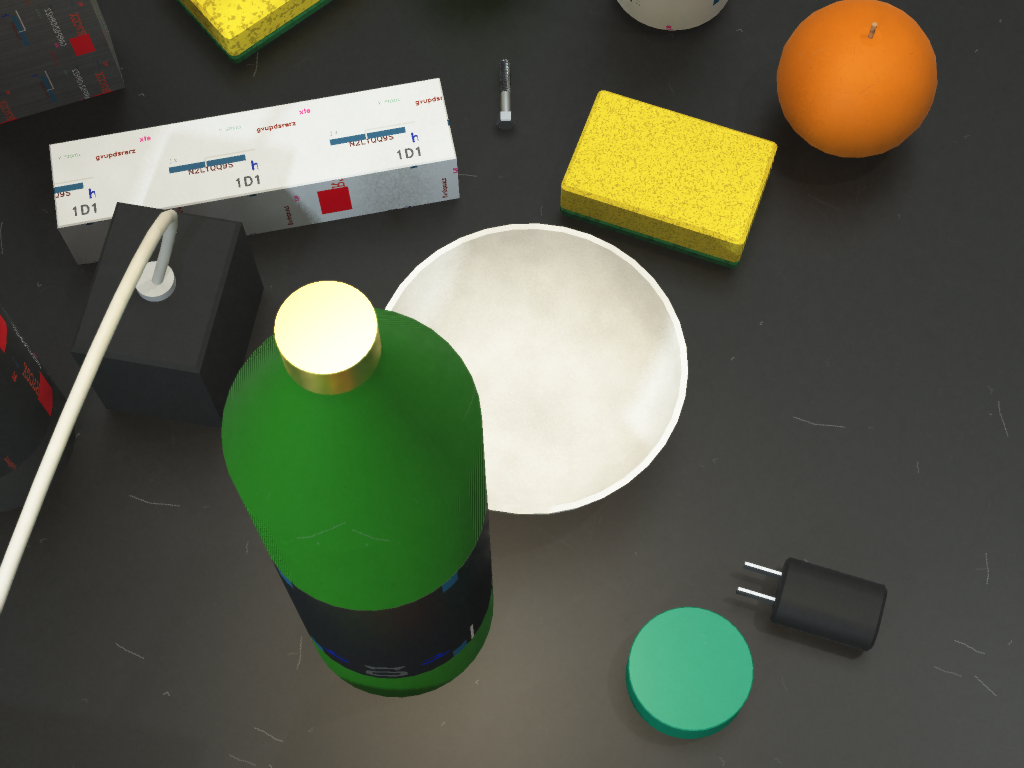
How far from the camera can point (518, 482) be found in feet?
2.540

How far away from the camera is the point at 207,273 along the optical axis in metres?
0.746

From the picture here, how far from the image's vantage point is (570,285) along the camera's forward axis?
80.1 cm

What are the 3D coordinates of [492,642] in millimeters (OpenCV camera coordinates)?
(-9, 120, 754)

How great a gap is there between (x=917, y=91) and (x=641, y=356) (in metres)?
0.190

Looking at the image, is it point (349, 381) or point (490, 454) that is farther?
point (490, 454)

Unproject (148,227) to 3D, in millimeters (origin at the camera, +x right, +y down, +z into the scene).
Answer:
(-170, -73, 756)

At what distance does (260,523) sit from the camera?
1.787 ft

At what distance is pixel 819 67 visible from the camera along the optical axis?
2.616ft

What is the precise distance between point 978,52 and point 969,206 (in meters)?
0.096

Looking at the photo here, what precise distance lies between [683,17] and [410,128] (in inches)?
6.59

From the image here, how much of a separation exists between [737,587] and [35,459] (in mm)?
334

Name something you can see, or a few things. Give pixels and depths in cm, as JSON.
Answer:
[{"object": "cylinder", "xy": [689, 672], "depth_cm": 72.7}, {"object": "plug", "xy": [824, 602], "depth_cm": 73.8}]

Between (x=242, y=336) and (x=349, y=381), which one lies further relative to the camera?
(x=242, y=336)

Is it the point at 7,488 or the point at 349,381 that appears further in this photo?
the point at 7,488

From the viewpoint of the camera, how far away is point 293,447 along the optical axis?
0.507 m

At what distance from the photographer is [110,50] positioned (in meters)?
0.839

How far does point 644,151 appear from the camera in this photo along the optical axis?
82.1 cm
